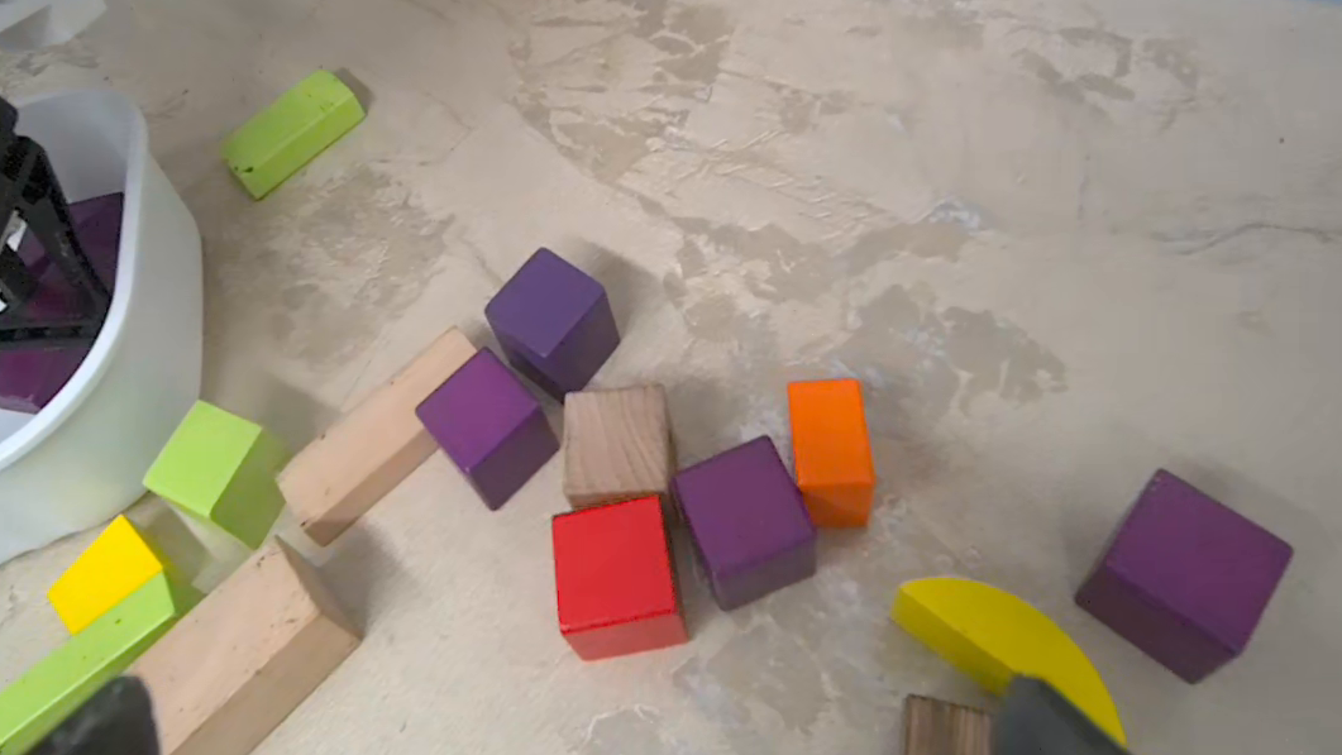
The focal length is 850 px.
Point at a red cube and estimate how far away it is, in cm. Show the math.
Position in the image: (620, 612)
Endpoints: (556, 591), (673, 568)
Size in the image = sqrt((673 - 556)^2 + (591 - 568)^2) = 119 px
Actual size: about 3.1 cm
Distance from the camera = focal length * actual size / size in the image = 850 * 3.1 / 119 = 22.1 cm
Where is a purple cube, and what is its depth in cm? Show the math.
Position in the image: (1193, 564)
Endpoints: (1142, 649), (1230, 510)
Size in the image = sqrt((1230 - 1142)^2 + (649 - 510)^2) = 165 px
Actual size: about 3.7 cm
Distance from the camera = focal length * actual size / size in the image = 850 * 3.7 / 165 = 19.1 cm
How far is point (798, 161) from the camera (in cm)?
32.5
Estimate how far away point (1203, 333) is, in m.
0.26
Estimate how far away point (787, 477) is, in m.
0.23
